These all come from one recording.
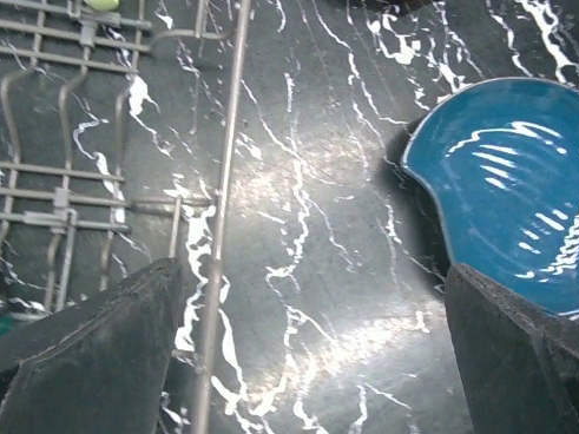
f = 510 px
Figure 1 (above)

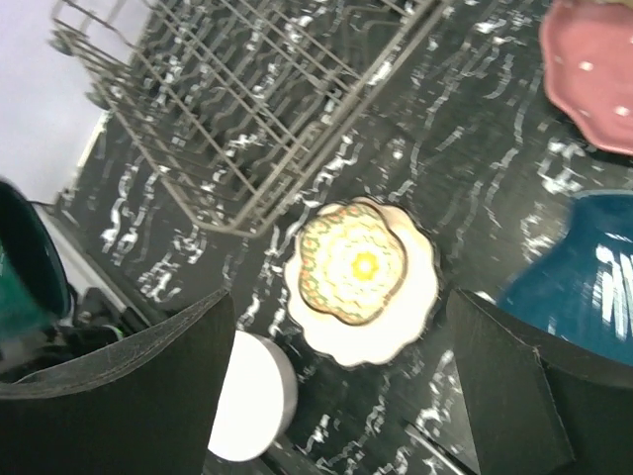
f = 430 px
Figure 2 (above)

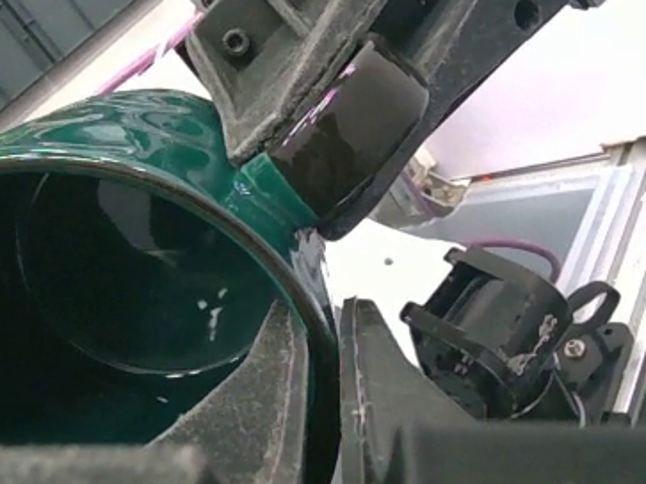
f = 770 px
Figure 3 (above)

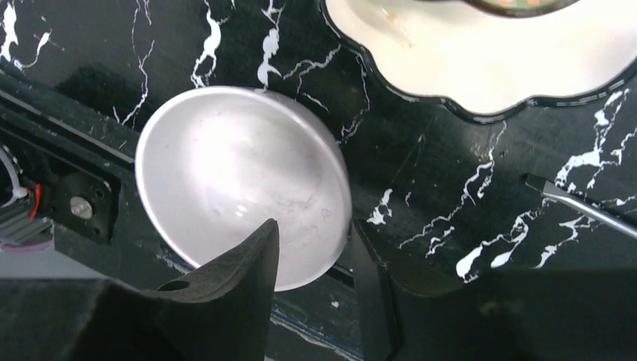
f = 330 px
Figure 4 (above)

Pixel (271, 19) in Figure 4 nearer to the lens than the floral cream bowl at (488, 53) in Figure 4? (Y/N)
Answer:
N
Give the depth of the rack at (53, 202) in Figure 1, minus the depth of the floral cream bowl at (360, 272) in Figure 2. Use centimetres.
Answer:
-5.8
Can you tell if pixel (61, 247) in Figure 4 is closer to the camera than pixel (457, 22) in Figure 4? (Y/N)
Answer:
N
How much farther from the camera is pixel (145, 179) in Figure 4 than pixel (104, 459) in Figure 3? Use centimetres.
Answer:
12.8
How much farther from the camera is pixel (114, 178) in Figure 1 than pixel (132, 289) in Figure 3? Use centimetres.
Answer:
14.0
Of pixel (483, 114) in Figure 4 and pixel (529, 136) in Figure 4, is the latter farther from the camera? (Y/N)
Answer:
Y
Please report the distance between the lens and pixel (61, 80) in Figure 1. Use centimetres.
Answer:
32.3
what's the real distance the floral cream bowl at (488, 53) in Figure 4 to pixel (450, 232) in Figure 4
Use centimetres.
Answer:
11.6
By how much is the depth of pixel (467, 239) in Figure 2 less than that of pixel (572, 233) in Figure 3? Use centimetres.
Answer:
31.7
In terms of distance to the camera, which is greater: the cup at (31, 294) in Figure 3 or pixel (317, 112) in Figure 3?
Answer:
cup at (31, 294) in Figure 3
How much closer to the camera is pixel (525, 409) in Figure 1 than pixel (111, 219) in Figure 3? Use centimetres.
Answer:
8.7
